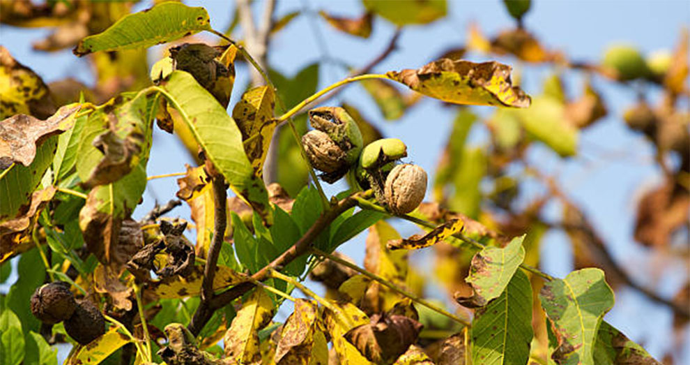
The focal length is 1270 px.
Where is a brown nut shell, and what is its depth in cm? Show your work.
Location: (405, 188)
Edges: (396, 213), (414, 165)
Span in pixels = sqrt((414 - 396)^2 + (213 - 165)^2) = 51 px
Physical span: about 3.7 cm
Depth = focal length * physical span / span in pixels = 1270 * 3.7 / 51 = 92.1 cm
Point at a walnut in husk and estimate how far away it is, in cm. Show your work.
Location: (53, 303)
Edges: (31, 312), (73, 294)
Span in pixels = sqrt((73 - 31)^2 + (312 - 294)^2) = 46 px
Physical span: about 3.3 cm
Depth = focal length * physical span / span in pixels = 1270 * 3.3 / 46 = 91.1 cm
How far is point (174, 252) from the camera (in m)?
0.89
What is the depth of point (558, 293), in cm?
91.6
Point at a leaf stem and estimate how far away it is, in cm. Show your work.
Location: (432, 226)
Edges: (354, 198), (553, 278)
Span in pixels = sqrt((553 - 354)^2 + (278 - 198)^2) = 214 px
Physical span: about 15.8 cm
Depth = focal length * physical span / span in pixels = 1270 * 15.8 / 214 = 93.8 cm
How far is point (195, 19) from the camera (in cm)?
85.9
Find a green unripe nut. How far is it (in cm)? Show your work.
Location: (339, 130)
Edges: (317, 107), (359, 153)
Span in pixels = sqrt((359 - 317)^2 + (153 - 107)^2) = 62 px
Physical span: about 4.6 cm
Depth = focal length * physical span / span in pixels = 1270 * 4.6 / 62 = 94.2 cm
